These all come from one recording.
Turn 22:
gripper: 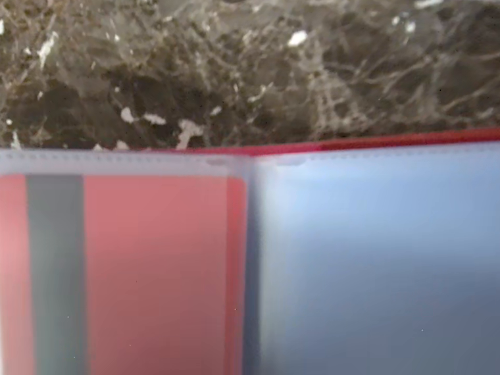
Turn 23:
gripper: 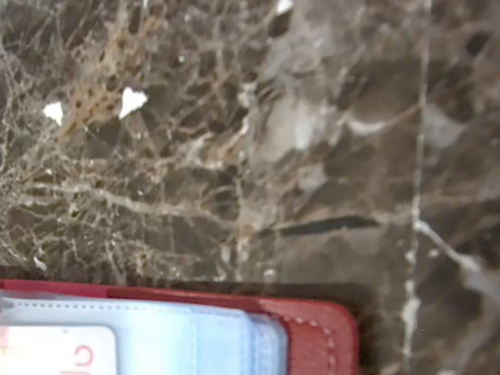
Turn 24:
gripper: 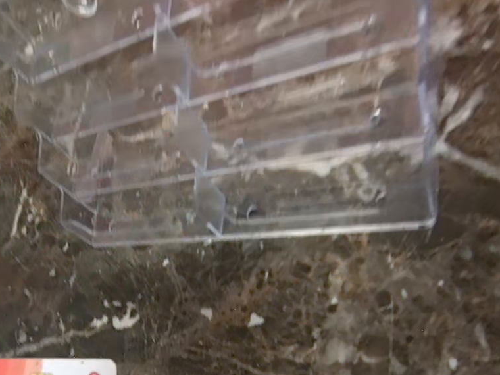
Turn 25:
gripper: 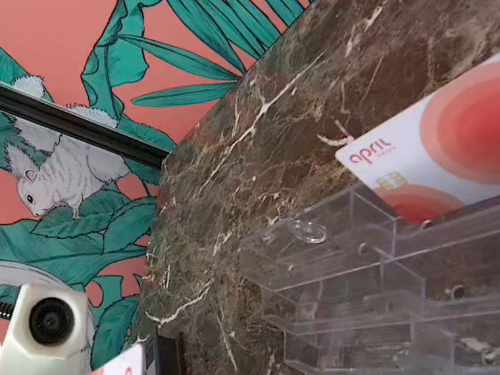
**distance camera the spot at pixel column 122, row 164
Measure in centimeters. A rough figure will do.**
The camera is 89cm from the spot at pixel column 122, row 164.

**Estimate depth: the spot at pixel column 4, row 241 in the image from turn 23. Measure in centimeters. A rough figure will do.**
13cm or so.

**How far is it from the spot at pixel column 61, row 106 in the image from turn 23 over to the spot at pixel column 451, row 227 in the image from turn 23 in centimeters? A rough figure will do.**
Around 10cm.

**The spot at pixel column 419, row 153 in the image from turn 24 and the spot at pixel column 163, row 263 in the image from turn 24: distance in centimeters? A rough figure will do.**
They're about 14cm apart.

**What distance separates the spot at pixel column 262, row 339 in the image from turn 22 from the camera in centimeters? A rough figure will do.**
I'd say 11cm.

